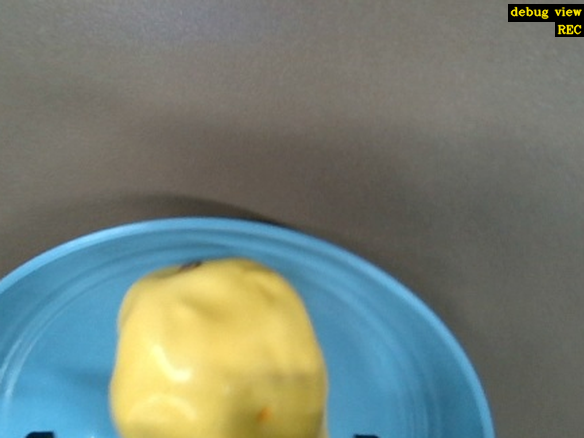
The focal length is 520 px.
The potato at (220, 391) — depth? approximately 0.127 meters
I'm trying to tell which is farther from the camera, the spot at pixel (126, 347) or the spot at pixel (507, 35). the spot at pixel (507, 35)
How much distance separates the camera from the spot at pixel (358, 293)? approximately 0.167 meters
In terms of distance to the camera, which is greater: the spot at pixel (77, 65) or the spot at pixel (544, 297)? the spot at pixel (544, 297)
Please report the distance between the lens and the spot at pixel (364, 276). approximately 0.162 meters
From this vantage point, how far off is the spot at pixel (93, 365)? approximately 0.173 meters
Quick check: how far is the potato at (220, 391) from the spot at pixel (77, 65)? approximately 0.108 meters
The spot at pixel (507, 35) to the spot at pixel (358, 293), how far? approximately 0.090 meters
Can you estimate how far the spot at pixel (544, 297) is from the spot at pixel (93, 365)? approximately 0.160 meters
